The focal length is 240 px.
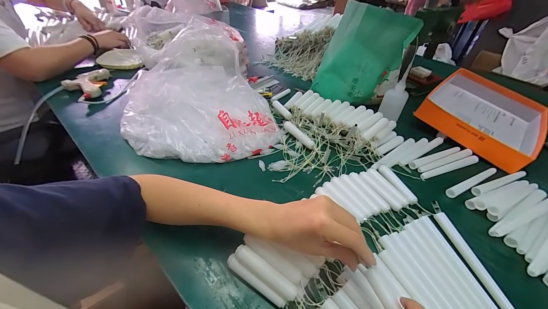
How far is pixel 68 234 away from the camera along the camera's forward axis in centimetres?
22.8

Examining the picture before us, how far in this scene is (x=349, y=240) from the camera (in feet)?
0.820

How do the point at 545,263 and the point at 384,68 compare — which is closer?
the point at 545,263

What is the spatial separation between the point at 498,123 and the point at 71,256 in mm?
876

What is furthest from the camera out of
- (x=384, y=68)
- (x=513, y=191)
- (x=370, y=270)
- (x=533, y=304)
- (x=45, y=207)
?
(x=384, y=68)

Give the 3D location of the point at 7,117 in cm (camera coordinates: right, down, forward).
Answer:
(-86.4, -12.0, 77.0)

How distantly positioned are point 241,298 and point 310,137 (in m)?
0.351

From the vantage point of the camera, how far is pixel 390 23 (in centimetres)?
47.7

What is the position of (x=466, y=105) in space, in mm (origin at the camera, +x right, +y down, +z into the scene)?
(524, -132, 645)

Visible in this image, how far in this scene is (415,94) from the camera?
0.718m

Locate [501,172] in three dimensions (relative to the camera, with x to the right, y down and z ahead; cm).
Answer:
(45.6, 3.7, 47.4)

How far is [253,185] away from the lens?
449mm

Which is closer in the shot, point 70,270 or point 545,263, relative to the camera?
point 70,270

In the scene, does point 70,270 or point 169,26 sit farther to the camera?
point 169,26

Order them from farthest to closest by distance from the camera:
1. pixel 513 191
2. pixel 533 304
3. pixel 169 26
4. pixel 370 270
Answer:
pixel 169 26, pixel 513 191, pixel 533 304, pixel 370 270

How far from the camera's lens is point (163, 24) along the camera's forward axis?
74.3 cm

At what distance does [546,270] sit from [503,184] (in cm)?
17.1

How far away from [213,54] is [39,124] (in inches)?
25.75

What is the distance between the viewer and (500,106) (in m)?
0.658

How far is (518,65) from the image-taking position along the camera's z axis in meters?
1.620

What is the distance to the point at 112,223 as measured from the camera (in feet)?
0.868

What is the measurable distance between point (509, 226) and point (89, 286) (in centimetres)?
56.5

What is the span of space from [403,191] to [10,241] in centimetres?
49.6
